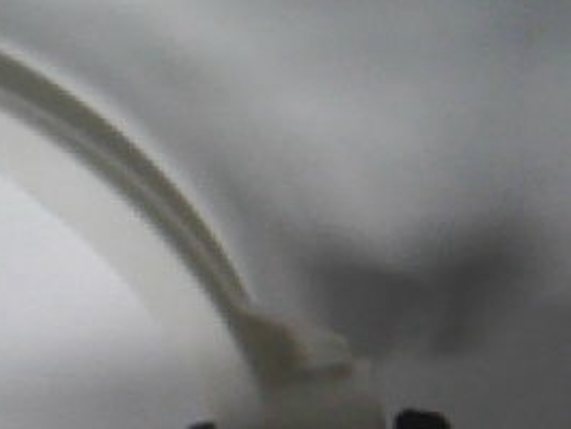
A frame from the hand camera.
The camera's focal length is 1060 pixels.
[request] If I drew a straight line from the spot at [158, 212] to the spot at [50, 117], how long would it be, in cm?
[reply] 1.6 centimetres
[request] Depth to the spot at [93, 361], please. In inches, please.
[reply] 5.6 inches
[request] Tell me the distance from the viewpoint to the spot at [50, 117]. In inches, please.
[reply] 4.7 inches
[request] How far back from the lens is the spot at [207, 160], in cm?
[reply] 13.4 centimetres
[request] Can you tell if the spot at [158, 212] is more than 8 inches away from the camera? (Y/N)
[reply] N
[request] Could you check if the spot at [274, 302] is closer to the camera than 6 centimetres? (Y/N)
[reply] N
